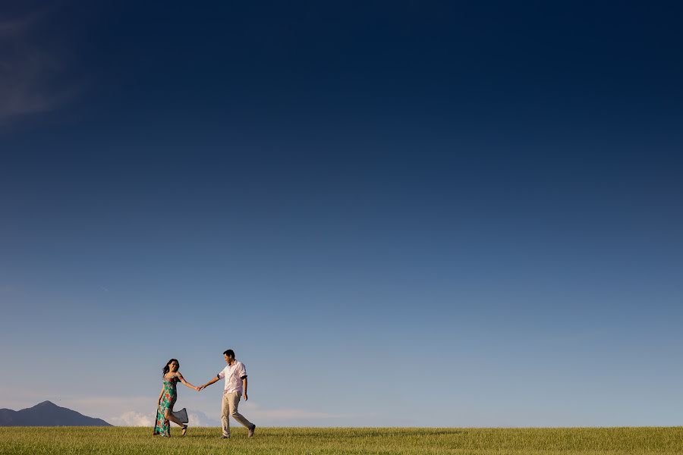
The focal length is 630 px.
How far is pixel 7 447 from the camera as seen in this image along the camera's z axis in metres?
18.2

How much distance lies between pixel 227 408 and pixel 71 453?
858cm

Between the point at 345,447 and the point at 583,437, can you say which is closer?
the point at 345,447

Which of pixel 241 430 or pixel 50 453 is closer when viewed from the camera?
pixel 50 453

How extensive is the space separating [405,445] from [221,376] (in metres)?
7.90

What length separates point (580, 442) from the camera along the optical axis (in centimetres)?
2894

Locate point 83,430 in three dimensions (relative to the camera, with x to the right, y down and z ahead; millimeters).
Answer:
(-12816, 10098, 31391)

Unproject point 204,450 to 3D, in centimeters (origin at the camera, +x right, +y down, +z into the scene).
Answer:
(-397, 646, 1830)

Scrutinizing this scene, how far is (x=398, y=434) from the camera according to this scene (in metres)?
30.1

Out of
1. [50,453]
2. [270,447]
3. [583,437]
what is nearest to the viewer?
[50,453]

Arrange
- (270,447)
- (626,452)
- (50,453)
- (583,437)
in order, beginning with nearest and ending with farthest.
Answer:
1. (50,453)
2. (270,447)
3. (626,452)
4. (583,437)

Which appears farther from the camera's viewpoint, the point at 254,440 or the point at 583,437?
the point at 583,437

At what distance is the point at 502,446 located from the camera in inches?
1068

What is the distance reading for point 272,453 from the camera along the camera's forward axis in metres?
17.6

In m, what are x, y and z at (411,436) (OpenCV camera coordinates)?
(3.21, 9.57, 28.89)

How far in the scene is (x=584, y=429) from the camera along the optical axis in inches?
1302

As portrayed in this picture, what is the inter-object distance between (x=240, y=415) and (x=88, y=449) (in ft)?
25.5

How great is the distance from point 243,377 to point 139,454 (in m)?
8.46

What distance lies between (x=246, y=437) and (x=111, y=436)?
5.61m

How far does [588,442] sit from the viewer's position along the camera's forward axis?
1141 inches

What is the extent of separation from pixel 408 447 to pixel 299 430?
34.1ft

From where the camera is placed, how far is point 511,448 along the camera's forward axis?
25969 mm

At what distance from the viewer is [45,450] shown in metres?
17.8
